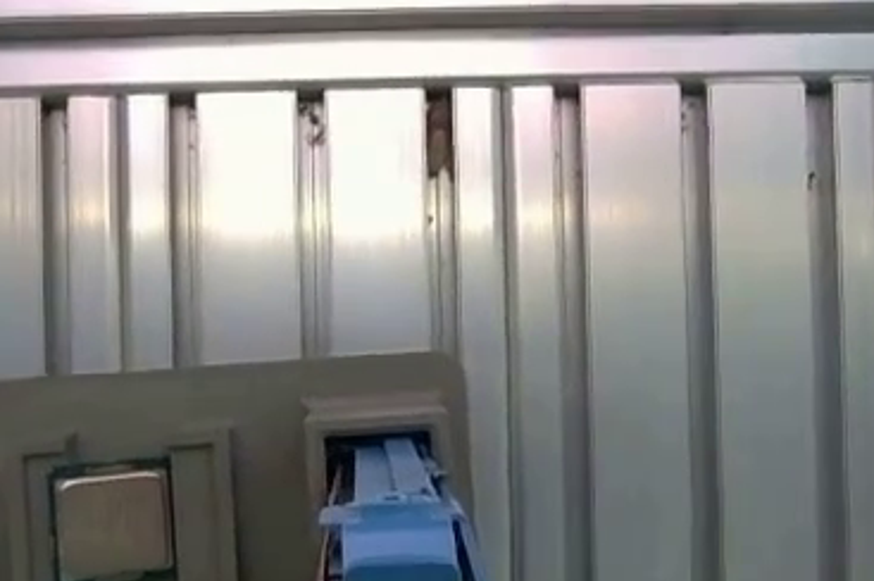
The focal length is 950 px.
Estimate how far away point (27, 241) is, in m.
0.292
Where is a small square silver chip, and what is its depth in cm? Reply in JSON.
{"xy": [108, 510], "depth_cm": 27.2}
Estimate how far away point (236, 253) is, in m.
0.293
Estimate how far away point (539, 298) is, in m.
0.294
